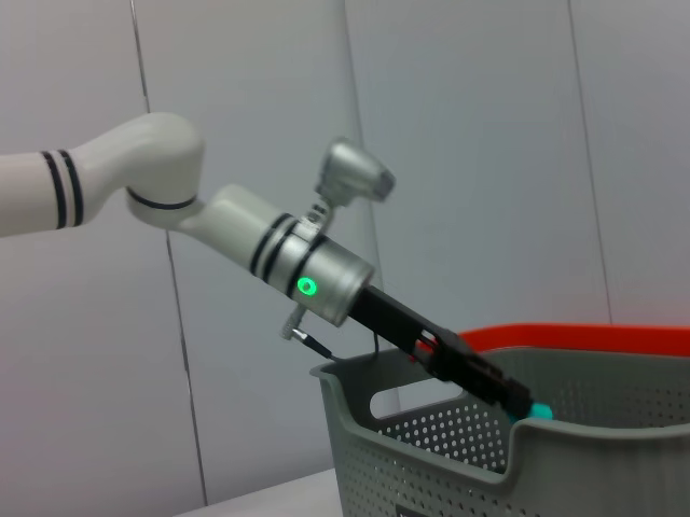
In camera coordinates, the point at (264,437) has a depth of 919 mm.
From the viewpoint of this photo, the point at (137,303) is 854 mm away.
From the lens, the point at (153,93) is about 856 mm away.
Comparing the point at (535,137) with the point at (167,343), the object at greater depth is the point at (167,343).
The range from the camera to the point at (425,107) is 833 mm.
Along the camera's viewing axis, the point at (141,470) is 859 mm out.
